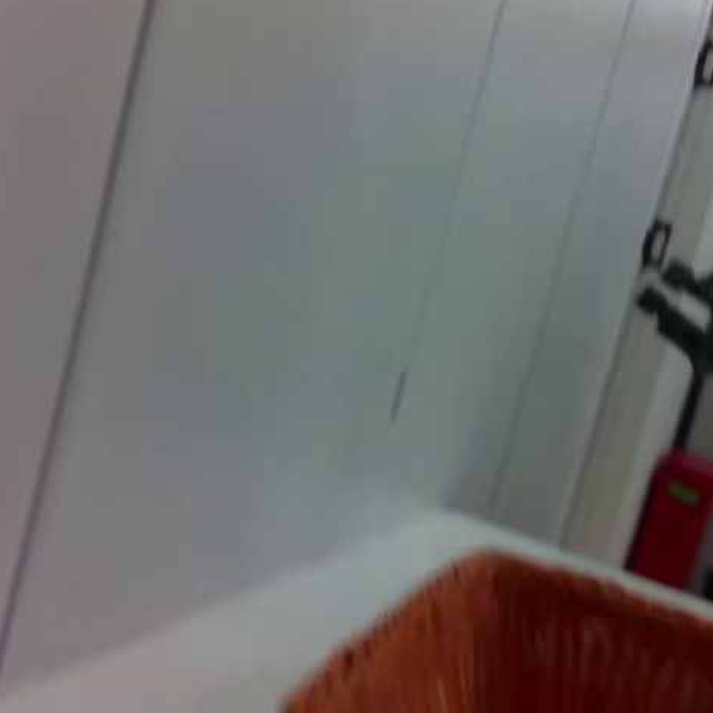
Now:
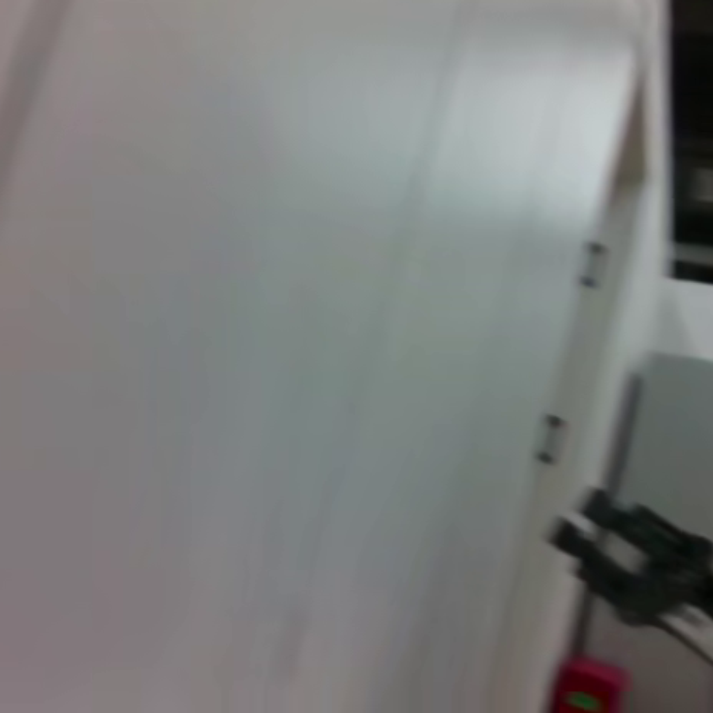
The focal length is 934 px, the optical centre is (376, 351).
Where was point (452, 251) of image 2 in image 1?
[545, 53]
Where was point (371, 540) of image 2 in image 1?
[465, 315]
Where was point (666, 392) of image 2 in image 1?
out of view
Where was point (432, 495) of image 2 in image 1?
[523, 283]
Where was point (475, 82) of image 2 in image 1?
out of view
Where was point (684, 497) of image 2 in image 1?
out of view
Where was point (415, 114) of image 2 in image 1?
out of view
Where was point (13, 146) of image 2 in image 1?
out of view
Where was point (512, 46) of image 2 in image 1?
out of view
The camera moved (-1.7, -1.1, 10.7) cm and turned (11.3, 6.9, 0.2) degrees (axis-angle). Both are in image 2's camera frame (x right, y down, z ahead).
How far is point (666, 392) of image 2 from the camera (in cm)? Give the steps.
In image 1: out of view, so can't triangulate
Depth by eye ≈ 286.3 cm
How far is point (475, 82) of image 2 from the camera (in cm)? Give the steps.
In image 1: out of view, so can't triangulate
Depth by eye ≈ 70.1 cm
